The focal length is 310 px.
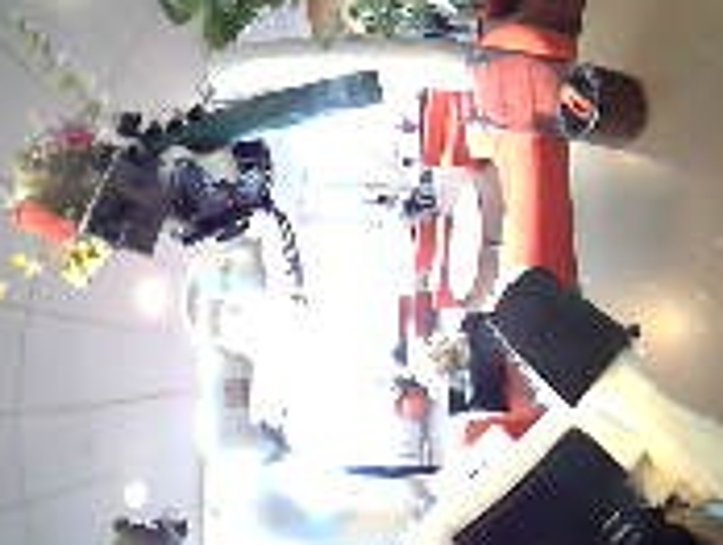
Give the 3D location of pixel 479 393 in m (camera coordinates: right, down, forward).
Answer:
(0.409, 0.417, 1.018)

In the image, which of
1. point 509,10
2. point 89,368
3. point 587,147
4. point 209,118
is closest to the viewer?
point 209,118

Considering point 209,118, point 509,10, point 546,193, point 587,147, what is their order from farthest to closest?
point 509,10, point 546,193, point 587,147, point 209,118

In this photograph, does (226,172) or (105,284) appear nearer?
(226,172)

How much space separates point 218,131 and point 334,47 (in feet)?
11.137

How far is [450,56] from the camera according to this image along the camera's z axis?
9.229 ft

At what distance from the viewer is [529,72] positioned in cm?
33.1

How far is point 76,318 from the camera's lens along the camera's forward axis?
143.8 cm

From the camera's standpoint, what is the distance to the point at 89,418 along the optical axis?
1.438 m

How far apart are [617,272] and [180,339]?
2812mm

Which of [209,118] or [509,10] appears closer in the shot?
[209,118]

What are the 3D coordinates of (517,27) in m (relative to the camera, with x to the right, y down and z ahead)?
(0.884, -1.345, 1.339)

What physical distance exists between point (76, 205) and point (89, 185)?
25 millimetres

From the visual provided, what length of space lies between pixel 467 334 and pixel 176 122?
3.755 ft

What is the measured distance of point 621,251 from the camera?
396 mm

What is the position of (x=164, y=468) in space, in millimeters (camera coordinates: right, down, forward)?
(-1573, 1607, 2020)

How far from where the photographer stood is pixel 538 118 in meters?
0.362

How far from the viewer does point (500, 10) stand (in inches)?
85.03

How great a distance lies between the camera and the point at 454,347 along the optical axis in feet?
4.296

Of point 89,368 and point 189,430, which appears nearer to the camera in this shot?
point 89,368

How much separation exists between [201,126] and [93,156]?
0.416 ft

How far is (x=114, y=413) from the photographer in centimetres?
164.7

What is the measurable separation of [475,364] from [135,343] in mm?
2190
